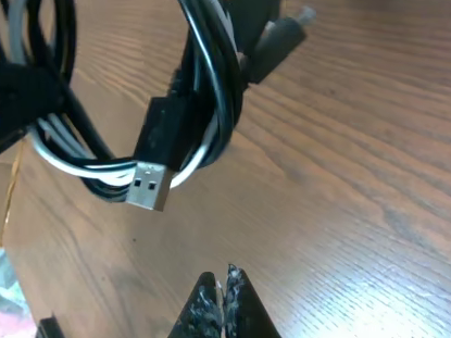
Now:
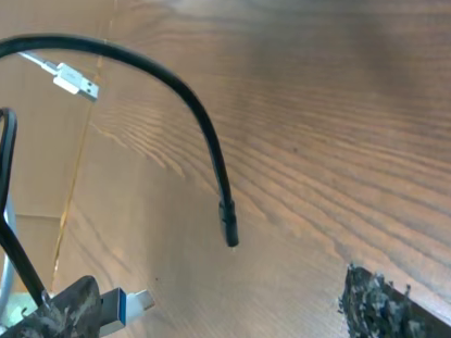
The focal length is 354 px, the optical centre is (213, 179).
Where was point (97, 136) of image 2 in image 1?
hidden
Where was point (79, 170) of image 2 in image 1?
hidden
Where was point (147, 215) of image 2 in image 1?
hidden
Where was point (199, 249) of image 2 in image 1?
[191, 208]
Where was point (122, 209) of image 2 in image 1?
hidden
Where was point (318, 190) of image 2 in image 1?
[364, 144]
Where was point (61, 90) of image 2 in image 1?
hidden
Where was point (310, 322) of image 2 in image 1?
[341, 302]
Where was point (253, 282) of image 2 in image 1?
[264, 250]
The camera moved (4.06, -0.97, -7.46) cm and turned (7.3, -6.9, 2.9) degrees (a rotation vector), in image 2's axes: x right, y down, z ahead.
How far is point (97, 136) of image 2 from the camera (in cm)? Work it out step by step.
Match in image 1: hidden, so can't triangulate
Estimated depth ≈ 80.4 cm
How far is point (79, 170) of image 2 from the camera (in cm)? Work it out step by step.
Match in image 1: hidden, so can't triangulate
Estimated depth ≈ 87.7 cm
